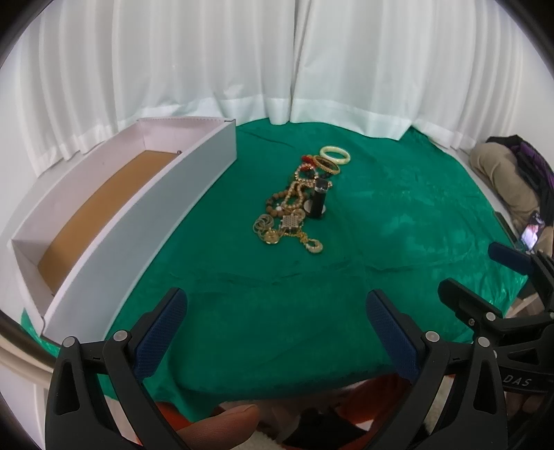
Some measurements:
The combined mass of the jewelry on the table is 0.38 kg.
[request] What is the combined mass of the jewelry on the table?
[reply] The combined mass of the jewelry is 0.38 kg.
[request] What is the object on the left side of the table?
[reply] A long white box
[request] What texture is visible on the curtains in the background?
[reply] The curtains show soft vertical folds.
[request] how much farther is the jewelry at (294, 201) compared to the long white box at (145, 222)
I need it in centimeters.
[reply] 11.9
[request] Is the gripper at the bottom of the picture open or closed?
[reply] The gripper is open.
